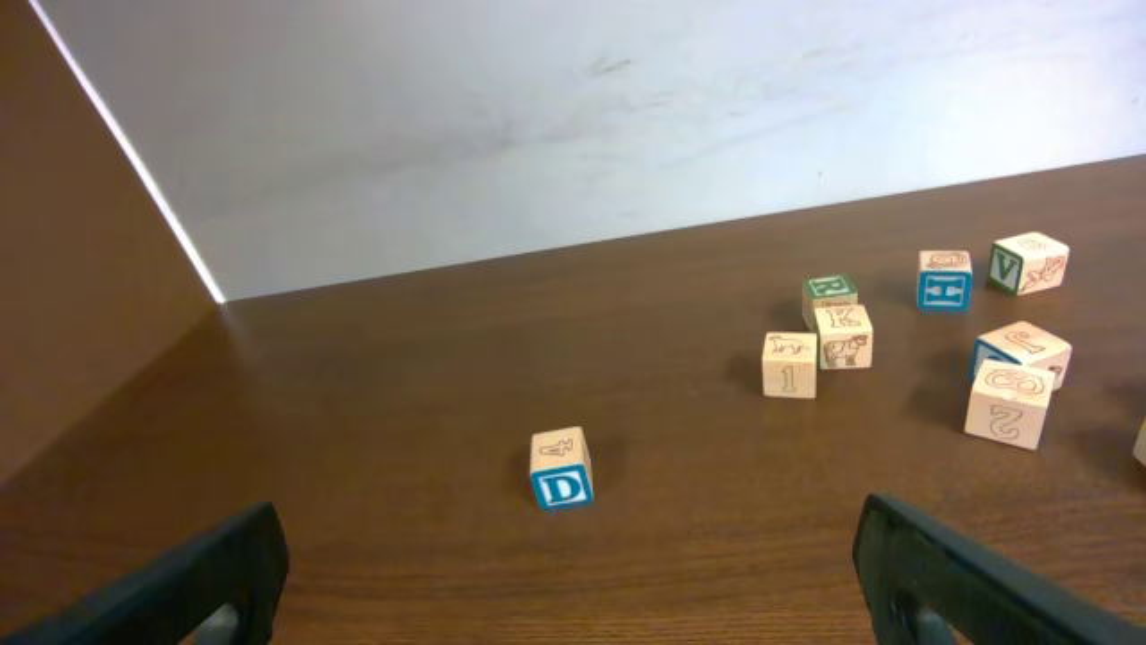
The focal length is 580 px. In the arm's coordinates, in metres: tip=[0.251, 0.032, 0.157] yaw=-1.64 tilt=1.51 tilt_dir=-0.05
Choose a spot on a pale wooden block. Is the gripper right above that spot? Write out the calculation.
Pale wooden block: pixel (790, 348)
Going straight down, the gripper lands: below the image
Error right in the image ≈ 0.103 m
Error up in the image ≈ 0.232 m
Image right, in the arm's axes = (cos(yaw), sin(yaw)) = (cos(-1.64), sin(-1.64)) = (-0.069, -0.998)
Image up, in the arm's axes = (-sin(yaw), cos(yaw)) = (0.998, -0.069)
Move = error right × image right + error up × image up = 0.103 × (-0.069, -0.998) + 0.232 × (0.998, -0.069) = (0.224, -0.119) m
Target = tip + move = (0.251, 0.032) + (0.224, -0.119) = (0.475, -0.087) m
Distance to move = √(0.224² + (-0.119)²) = 0.254 m
Lined up (within 0.02 m)? 0.254 ≥ 0.02, so no
